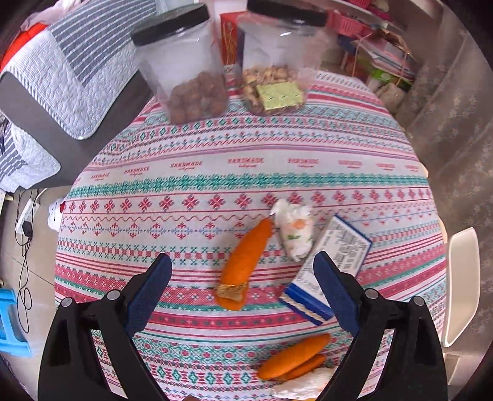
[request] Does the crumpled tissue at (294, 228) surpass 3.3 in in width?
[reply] No
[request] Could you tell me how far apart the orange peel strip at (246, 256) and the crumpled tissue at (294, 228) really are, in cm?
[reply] roughly 5.0 cm
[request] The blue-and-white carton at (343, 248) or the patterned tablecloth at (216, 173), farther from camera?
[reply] Farther: the patterned tablecloth
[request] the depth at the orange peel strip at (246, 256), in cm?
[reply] 16.0 cm, roughly.
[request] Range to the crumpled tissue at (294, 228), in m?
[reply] Estimated at 0.167 m.
